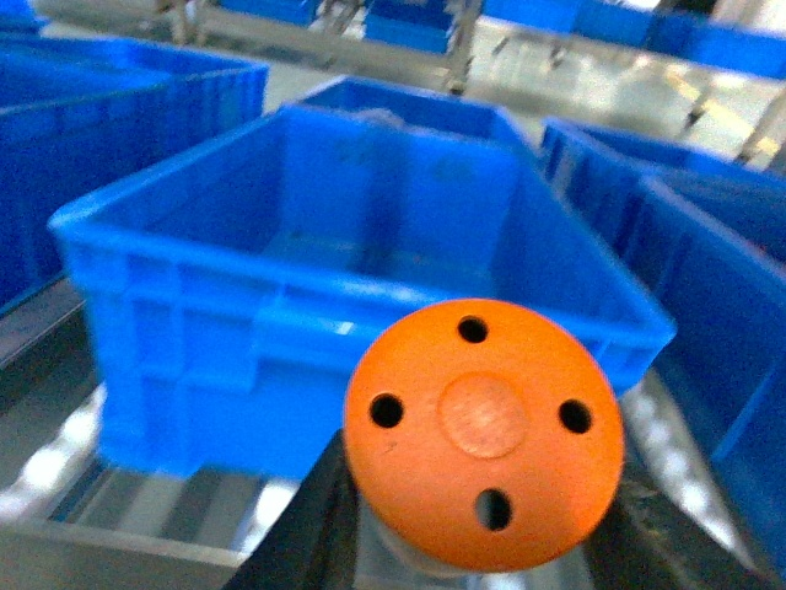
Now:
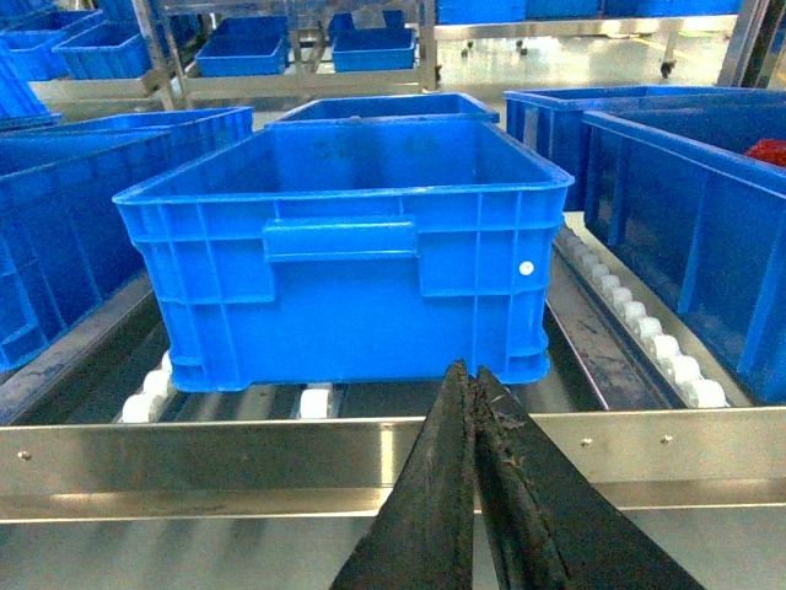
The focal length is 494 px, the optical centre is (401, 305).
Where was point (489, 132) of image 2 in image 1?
[538, 183]
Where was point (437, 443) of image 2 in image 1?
on the gripper
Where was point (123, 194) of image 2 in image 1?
[73, 212]
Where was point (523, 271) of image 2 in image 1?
hidden
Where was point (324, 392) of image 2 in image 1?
[287, 495]
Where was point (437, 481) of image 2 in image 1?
on the gripper
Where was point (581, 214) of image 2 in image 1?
hidden
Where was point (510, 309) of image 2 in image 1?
hidden
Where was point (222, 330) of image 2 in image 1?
[177, 408]
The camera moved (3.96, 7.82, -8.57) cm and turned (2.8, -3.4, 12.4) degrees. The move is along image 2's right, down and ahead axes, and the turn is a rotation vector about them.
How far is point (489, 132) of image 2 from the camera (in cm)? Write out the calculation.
Same point in image 1: (538, 183)
Lens distortion: small
Without the rotation = (538, 183) rotated by (-2.8, 3.4, -12.4) degrees = (541, 177)
Parallax in x = 541 - 489 = 52 px
Pixels from centre = 541 - 401 = 140 px
Depth = (focal length * move right - pixels from centre * move ahead) / parallax = (494 * 3.96 - 140 * (-8.57)) / 52 = (1956.24 - (-1199.8)) / 52 = 3156.04 / 52 = 60.7 cm
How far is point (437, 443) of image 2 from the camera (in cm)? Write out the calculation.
Same point in image 1: it moves with the camera, so can't triangulate
Depth by eye: about 7.6 cm
